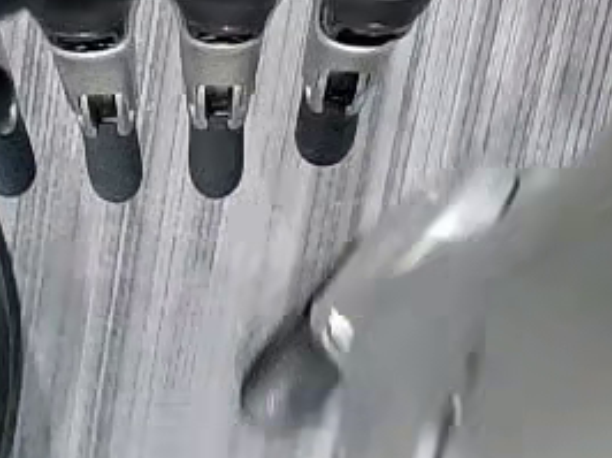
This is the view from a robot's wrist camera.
depth from camera for the point at column 208, row 350
Answer in millimeters. Tell me briefly. Maybe 661 mm.
Estimate, in the real 3D scene, the distance from the point at column 208, row 350 to the point at column 33, row 208. Answer in millimeters. Tell me briefly. approx 220 mm
The point at column 511, row 452 or the point at column 332, row 224: which one is nearer the camera? Answer in a sentence. Pretty sure it's the point at column 511, row 452.
The point at column 212, row 373 is how far from the camera in millimeters? Tell me briefly. Around 665 mm.
